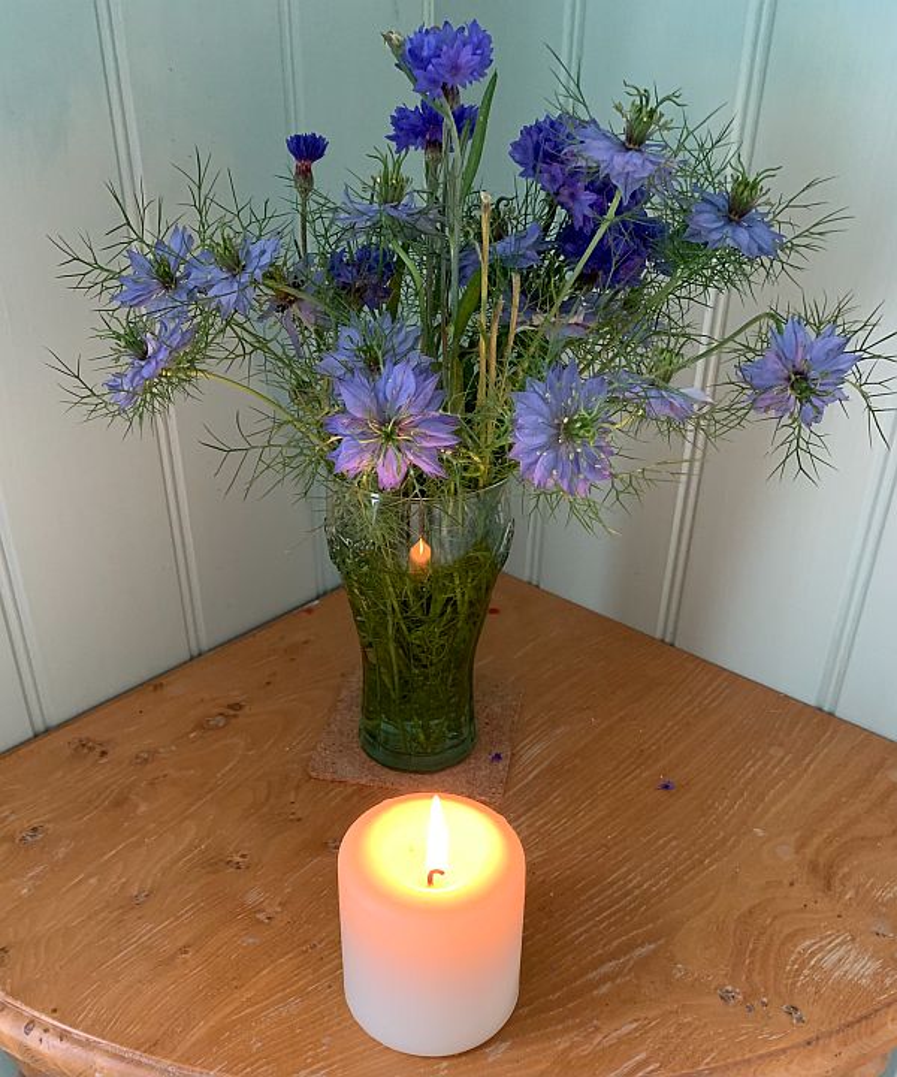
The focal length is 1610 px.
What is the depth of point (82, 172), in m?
0.728
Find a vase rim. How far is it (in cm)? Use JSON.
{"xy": [411, 497], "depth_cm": 66.2}
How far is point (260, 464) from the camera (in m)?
0.867
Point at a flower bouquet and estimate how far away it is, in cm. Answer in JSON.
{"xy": [473, 344], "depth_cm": 67.0}
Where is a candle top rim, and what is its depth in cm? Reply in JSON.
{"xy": [407, 850], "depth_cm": 62.0}
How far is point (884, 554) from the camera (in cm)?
78.5
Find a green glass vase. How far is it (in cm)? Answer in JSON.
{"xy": [419, 612], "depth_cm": 70.2}
